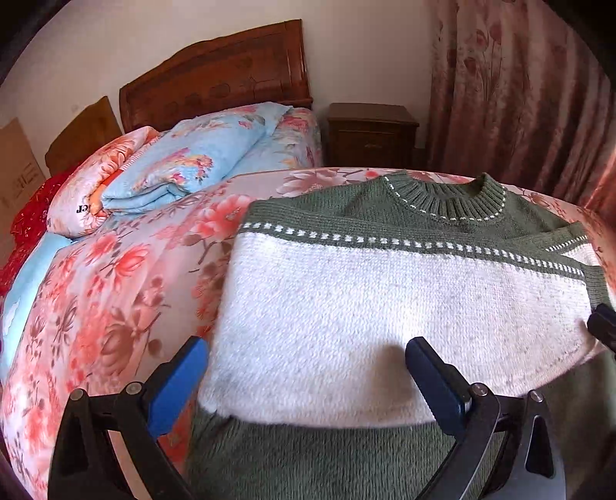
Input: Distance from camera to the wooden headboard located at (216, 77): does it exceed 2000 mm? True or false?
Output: false
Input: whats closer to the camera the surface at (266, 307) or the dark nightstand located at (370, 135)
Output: The surface at (266, 307) is nearer the lens.
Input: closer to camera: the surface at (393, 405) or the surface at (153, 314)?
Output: The surface at (393, 405), by the look of it.
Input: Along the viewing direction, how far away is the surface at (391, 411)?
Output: That's 95 mm.
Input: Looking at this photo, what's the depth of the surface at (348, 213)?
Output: Looks like 201 mm.
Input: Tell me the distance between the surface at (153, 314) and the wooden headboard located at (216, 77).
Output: Approximately 1540 mm.
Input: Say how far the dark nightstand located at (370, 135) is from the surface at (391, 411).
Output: ~1241 mm
